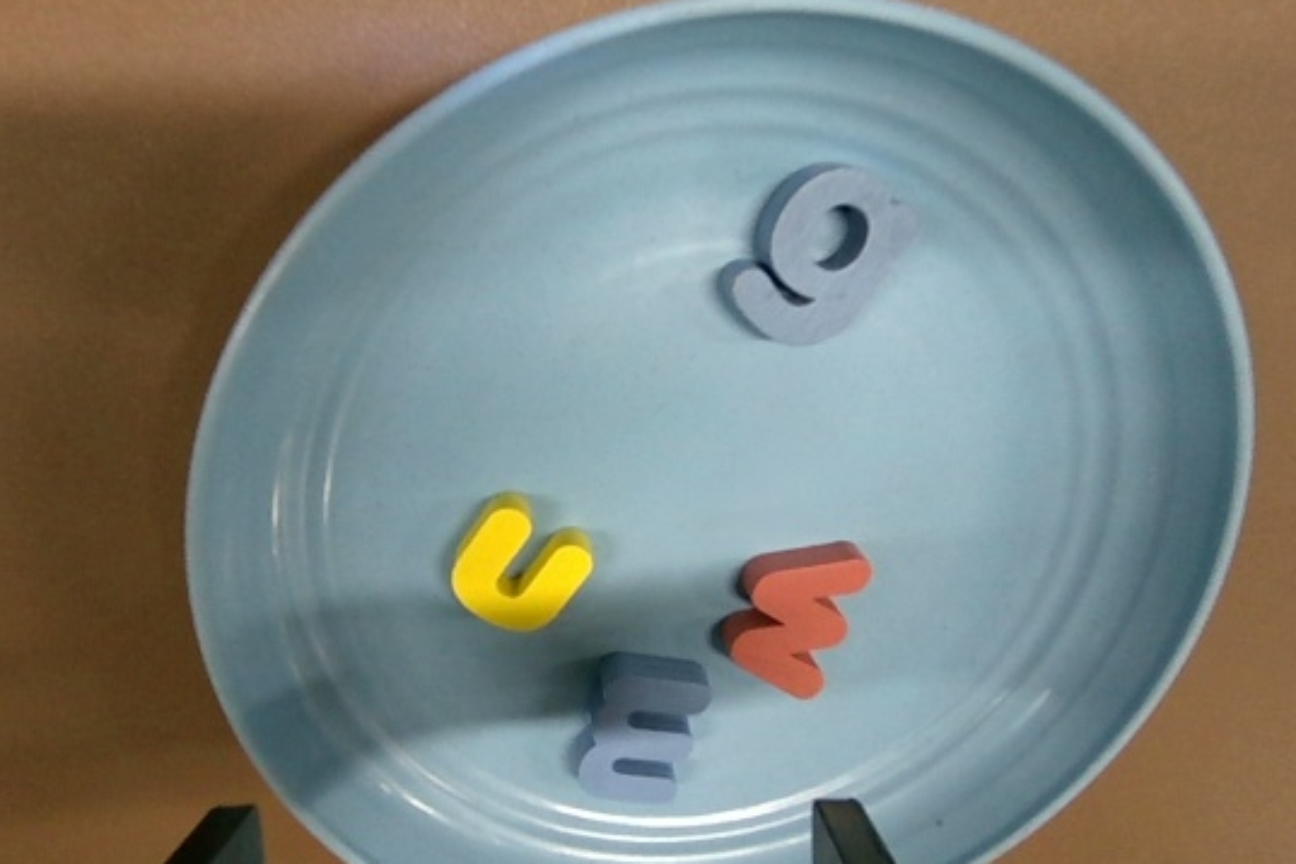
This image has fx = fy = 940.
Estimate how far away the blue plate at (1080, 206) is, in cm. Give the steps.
True span ≈ 19.0 cm
Edges: (205, 661), (1232, 286)
Apparent span = √((1232 − 205)² + (661 − 286)²) = 1093 px
Depth = focal length × true span ÷ apparent span = 940 × 19.0 ÷ 1093 = 16.3 cm
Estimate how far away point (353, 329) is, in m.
0.16
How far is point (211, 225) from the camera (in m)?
0.16
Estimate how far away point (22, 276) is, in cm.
16.0
